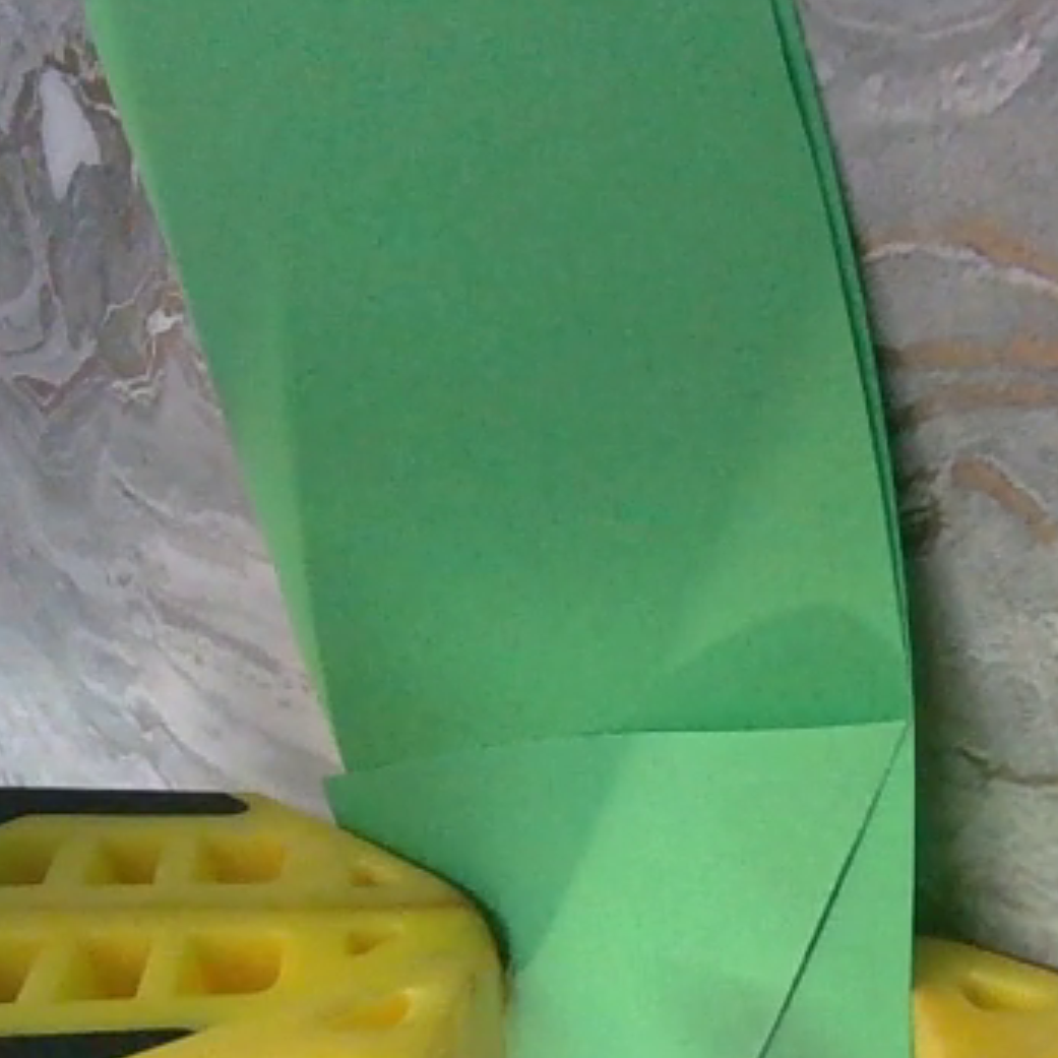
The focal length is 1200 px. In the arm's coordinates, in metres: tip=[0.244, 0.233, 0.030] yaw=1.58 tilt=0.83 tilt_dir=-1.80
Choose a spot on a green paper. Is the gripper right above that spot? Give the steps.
Green paper: pixel (464, 83)
Spot straight below the gripper: (806, 929)
Gap right in the image ≈ -0.038 m
Gap up in the image ≈ 0.071 m
Image right, in the arm's axes = (cos(yaw), sin(yaw)) = (cos(1.58), sin(1.58)) = (-0.009, 1.000)
Image up, in the arm's axes = (-sin(yaw), cos(yaw)) = (-1.000, -0.009)
Move = gap right · image right + gap up · image up = -0.038 · (-0.009, 1.000) + 0.071 · (-1.000, -0.009) = (-0.071, -0.039) m
Target = tip + move = (0.244, 0.233) + (-0.071, -0.039) = (0.173, 0.194) m
Distance to move = √((-0.071)² + (-0.039)²) = 0.081 m
Lined up (within 0.02 m)? 0.081 ≥ 0.02, so no
